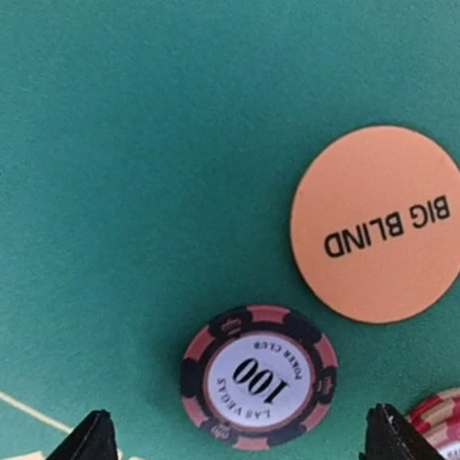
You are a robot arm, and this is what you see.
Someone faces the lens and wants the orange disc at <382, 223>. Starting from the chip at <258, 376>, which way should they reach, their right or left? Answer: left
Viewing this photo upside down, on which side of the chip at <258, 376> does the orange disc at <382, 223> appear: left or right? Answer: left
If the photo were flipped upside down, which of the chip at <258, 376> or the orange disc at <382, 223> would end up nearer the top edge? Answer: the chip
